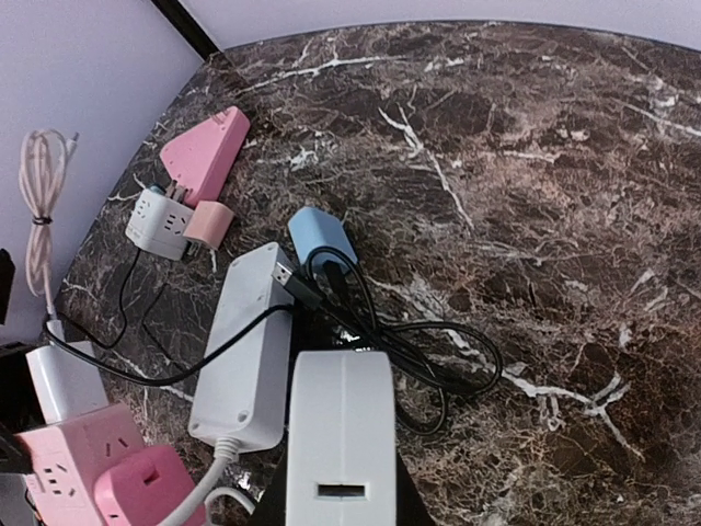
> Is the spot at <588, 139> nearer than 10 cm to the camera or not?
no
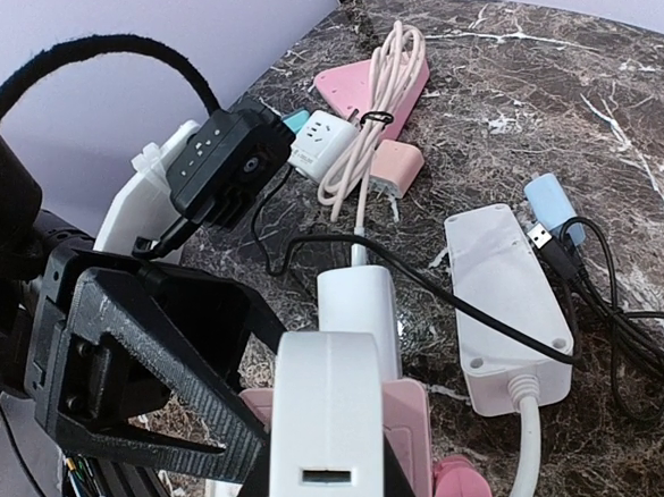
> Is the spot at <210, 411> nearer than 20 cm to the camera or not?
yes
